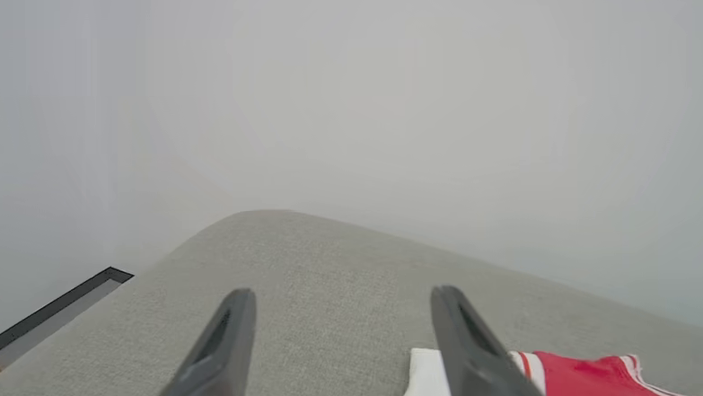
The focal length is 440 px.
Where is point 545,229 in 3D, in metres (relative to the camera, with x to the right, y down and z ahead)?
(0.271, 0.045, 0.619)

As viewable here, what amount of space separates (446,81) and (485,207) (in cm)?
18.3

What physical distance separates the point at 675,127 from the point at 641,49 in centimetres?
10.4

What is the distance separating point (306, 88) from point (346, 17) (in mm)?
108

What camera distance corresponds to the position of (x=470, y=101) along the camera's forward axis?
58.6 centimetres

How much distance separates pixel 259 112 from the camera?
2.203 feet

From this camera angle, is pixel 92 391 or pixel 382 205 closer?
pixel 92 391

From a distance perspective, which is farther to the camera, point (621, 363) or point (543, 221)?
point (543, 221)

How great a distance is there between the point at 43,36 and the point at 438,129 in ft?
1.932

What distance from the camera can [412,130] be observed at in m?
0.618

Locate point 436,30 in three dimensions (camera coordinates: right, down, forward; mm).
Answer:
(106, -206, 568)

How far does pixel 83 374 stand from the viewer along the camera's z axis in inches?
10.38

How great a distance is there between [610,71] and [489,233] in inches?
9.94

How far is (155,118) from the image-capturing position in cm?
72.9

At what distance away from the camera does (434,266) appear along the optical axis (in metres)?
0.448

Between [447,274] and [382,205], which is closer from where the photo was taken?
[447,274]

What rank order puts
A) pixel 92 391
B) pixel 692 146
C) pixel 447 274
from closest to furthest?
pixel 92 391 < pixel 447 274 < pixel 692 146

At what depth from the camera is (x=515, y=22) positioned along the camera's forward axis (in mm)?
542

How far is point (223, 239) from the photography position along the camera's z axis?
45.5 cm

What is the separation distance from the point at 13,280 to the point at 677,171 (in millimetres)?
1003

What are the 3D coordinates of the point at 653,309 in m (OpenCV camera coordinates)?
(0.434, 0.160, 0.621)

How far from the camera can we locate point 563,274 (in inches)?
24.88

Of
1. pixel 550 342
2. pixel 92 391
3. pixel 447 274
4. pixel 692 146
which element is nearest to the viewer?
pixel 92 391
